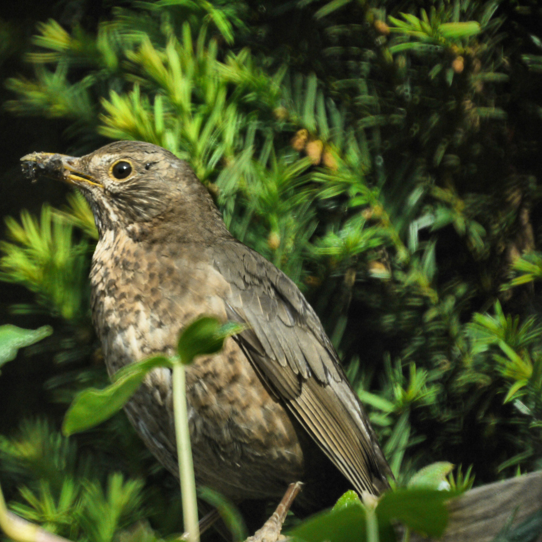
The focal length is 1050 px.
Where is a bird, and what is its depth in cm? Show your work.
Position in the image: (254, 371)
Opposite edges: (88, 156), (330, 503)
Apparent size = sqrt((330 - 88)^2 + (503 - 156)^2) = 423 px
Real size: about 13.7 cm
Depth = focal length * real size / apparent size = 1050 * 13.7 / 423 = 34.0 cm
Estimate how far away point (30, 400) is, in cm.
39.3
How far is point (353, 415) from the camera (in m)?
0.338
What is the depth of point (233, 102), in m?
0.350
